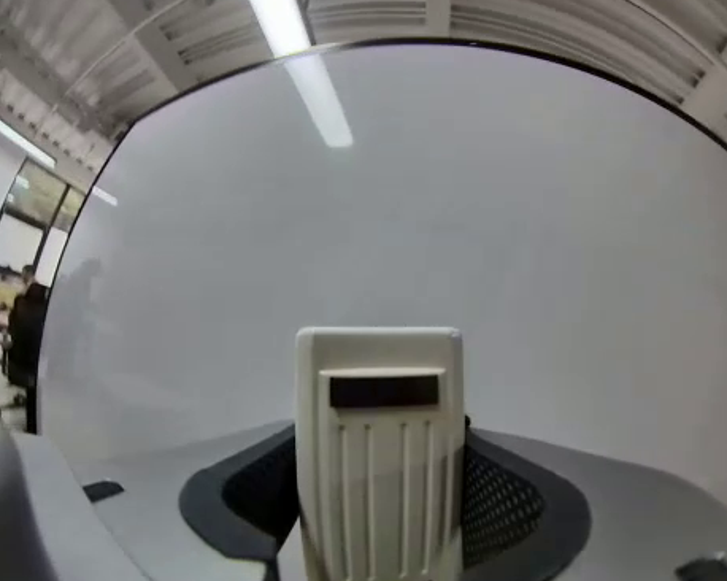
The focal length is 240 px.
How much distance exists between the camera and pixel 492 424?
0.339 ft

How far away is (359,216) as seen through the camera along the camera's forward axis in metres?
0.135

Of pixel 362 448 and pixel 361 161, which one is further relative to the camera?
pixel 361 161

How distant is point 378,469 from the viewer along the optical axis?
0.065 m

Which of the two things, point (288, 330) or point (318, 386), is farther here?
point (288, 330)

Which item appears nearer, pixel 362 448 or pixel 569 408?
pixel 362 448

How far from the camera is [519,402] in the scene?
4.11 inches

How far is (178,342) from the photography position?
12.4 centimetres

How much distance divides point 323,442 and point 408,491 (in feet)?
0.108

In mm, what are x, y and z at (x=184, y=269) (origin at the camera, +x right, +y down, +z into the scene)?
(-114, -14, 135)

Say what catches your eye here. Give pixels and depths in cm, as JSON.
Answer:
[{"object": "eraser", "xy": [380, 491], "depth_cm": 6.3}]

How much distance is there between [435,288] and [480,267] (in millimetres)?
28

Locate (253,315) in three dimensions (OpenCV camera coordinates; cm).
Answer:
(-6.0, 1.3, 12.4)

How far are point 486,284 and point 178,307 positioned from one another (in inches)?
7.13

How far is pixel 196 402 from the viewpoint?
0.376 feet

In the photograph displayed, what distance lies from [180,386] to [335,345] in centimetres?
11.4

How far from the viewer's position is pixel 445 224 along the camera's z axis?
0.129m

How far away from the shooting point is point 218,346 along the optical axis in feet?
0.400
